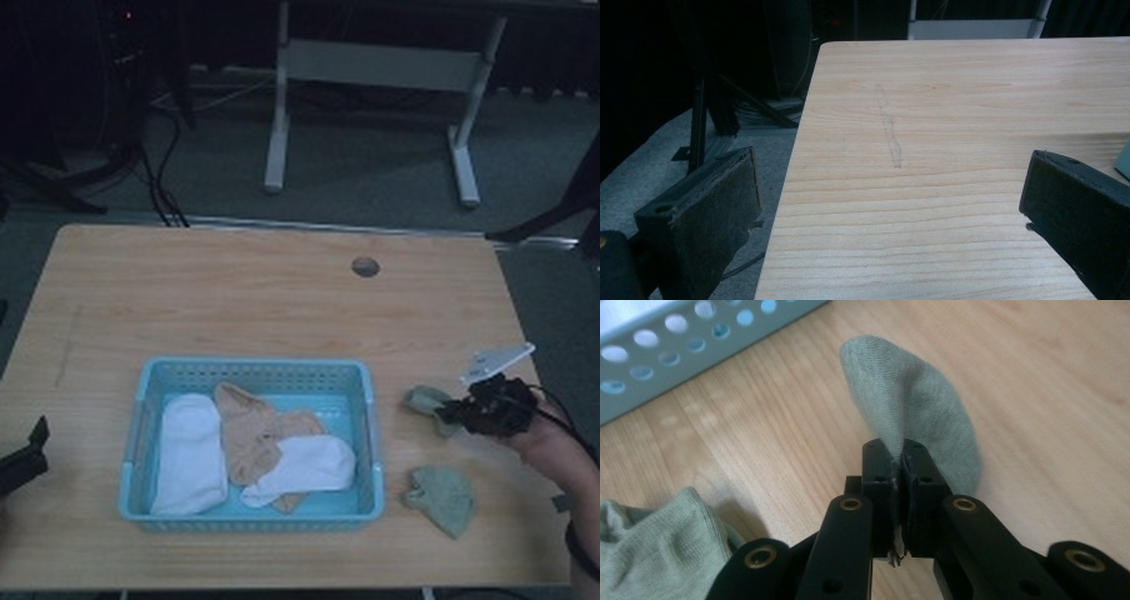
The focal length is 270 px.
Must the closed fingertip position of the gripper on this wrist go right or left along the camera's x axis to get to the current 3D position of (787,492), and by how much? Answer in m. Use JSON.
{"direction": "left", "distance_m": 0.049}

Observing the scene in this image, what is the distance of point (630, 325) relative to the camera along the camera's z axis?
0.119 meters

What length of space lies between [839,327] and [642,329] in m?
0.103

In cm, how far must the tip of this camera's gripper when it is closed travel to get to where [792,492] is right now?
5.9

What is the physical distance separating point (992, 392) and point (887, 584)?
0.406 ft

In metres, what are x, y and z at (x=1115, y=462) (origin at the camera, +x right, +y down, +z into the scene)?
(0.141, 0.007, 0.152)

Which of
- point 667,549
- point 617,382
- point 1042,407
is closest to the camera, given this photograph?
point 667,549

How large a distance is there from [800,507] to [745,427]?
0.057 meters

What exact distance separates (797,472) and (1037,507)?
0.426ft

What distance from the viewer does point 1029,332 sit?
6.93 inches

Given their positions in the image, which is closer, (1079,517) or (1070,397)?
(1079,517)

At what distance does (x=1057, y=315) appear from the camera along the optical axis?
0.592 feet

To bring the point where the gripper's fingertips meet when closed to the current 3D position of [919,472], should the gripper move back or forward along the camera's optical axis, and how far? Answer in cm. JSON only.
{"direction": "back", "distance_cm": 3.4}

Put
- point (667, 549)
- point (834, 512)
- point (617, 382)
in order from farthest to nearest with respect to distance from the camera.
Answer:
point (617, 382) > point (667, 549) > point (834, 512)

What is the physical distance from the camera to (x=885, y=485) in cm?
7.6

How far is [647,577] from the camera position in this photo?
112mm

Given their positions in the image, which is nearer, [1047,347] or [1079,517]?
[1079,517]

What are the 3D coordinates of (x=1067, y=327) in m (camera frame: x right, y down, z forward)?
(0.133, -0.080, 0.177)

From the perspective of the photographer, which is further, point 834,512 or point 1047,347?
point 1047,347

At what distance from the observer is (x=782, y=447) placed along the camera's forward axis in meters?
0.152

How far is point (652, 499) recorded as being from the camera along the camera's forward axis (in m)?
0.142

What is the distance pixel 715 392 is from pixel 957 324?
0.158 meters

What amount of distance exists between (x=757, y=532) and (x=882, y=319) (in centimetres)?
14.9

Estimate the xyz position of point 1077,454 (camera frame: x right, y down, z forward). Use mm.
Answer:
(121, 3, 153)

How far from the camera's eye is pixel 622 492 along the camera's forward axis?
0.143 meters

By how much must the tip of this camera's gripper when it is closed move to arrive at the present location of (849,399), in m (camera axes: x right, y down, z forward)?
(-0.018, -0.036, 0.048)

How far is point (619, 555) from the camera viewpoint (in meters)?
0.109
